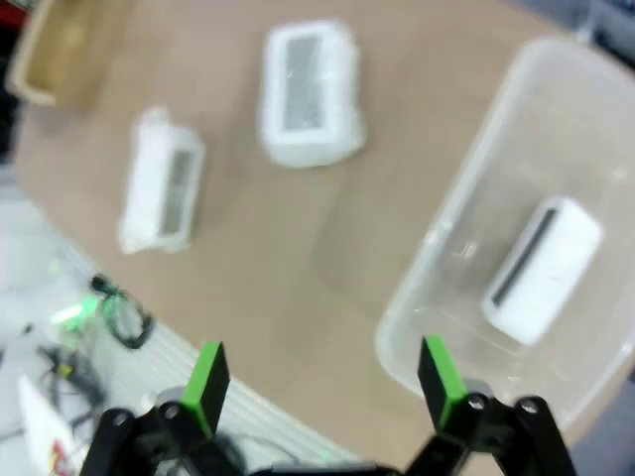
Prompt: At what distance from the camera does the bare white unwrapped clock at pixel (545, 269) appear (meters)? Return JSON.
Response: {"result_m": 0.272}

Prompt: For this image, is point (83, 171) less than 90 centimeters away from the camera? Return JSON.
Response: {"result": true}

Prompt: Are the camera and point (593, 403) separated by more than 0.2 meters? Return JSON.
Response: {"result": true}

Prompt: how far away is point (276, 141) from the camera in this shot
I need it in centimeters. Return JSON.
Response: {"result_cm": 33.7}

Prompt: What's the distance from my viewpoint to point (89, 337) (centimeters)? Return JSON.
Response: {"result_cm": 78.1}

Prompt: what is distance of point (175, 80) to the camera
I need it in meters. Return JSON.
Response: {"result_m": 0.449}

